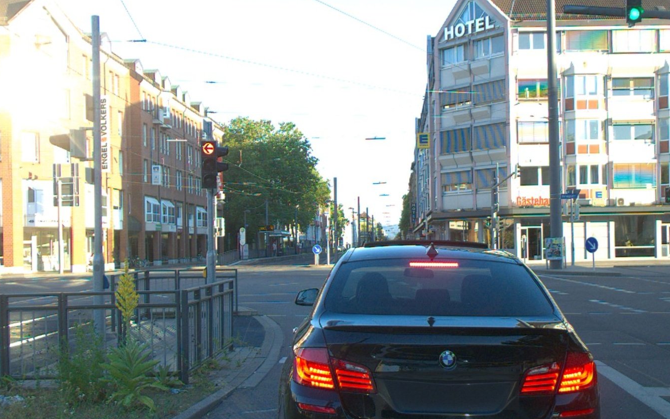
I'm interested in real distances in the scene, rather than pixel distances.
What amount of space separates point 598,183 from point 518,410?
183 ft

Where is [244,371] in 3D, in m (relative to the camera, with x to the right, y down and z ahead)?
(-1.02, 1.74, 9.04)

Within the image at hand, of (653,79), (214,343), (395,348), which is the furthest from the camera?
(653,79)

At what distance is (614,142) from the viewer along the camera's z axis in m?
57.5

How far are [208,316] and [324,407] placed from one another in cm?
598

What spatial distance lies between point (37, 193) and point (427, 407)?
2330 inches

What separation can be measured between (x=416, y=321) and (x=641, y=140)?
57.8m

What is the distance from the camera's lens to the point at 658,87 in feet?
189

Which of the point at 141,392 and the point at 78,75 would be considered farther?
the point at 78,75

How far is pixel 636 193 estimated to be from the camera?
57076 mm

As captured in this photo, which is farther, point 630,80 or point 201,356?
point 630,80

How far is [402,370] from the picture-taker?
3.97 metres

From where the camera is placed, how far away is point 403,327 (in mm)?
3967

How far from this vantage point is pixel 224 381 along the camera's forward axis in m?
8.48

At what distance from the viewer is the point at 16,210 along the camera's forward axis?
58.3 m

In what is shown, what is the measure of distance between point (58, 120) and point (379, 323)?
60.9 meters

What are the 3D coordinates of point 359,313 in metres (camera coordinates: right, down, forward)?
(0.12, 0.51, 4.13)

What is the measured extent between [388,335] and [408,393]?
288 millimetres

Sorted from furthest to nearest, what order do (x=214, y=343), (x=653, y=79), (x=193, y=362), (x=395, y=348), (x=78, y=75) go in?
(x=78, y=75) > (x=653, y=79) > (x=214, y=343) > (x=193, y=362) > (x=395, y=348)

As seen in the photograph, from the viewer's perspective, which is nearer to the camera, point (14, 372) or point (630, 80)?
point (14, 372)

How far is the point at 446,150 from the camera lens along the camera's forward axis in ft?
202

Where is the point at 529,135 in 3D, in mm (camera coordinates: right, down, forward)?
(13868, -4990, 57085)

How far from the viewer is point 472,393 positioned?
12.7 ft
